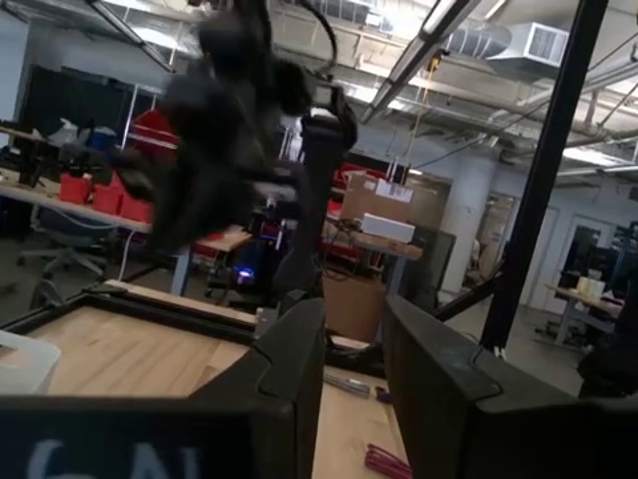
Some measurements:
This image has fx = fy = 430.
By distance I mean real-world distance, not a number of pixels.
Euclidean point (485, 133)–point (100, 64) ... 435 cm
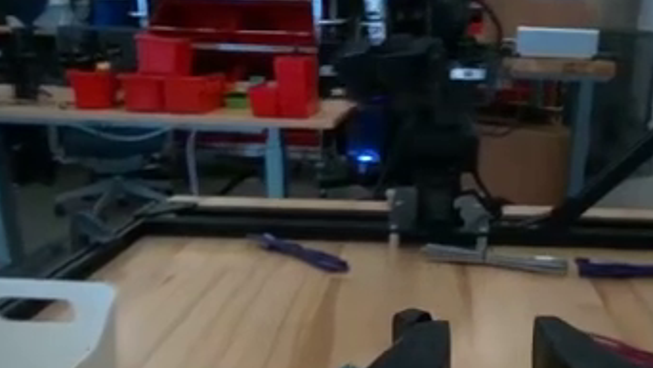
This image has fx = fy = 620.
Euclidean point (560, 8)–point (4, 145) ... 244 cm
